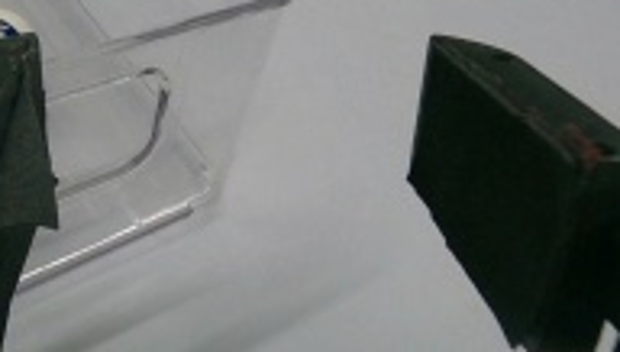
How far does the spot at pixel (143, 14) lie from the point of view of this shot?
9.8 inches from the camera.

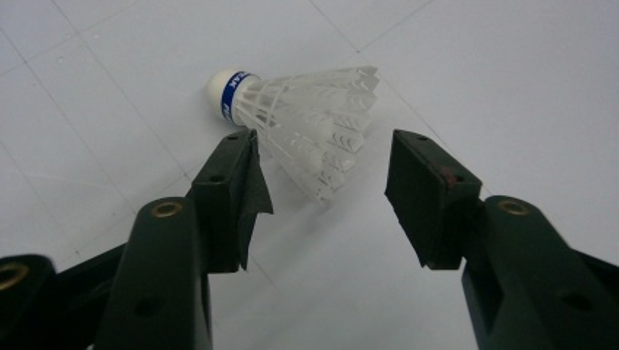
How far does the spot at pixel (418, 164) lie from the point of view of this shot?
3.6 inches from the camera.

